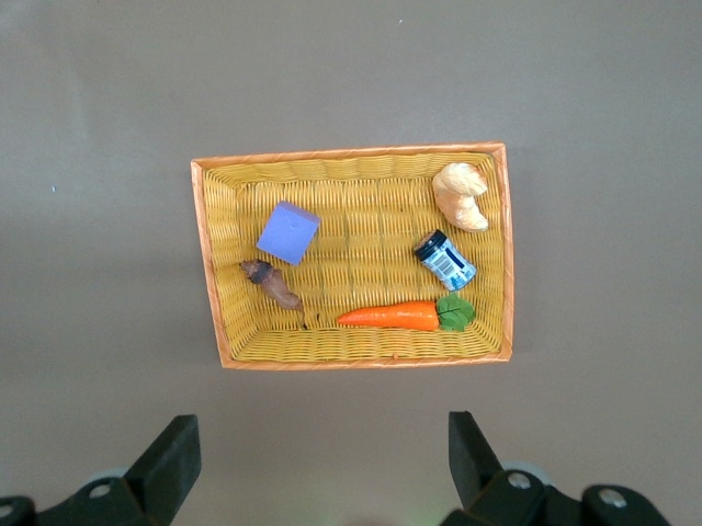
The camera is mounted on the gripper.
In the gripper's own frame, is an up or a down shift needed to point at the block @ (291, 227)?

Up

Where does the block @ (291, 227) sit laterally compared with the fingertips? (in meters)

Left by 0.064 meters

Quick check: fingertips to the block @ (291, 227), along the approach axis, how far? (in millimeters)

386 millimeters

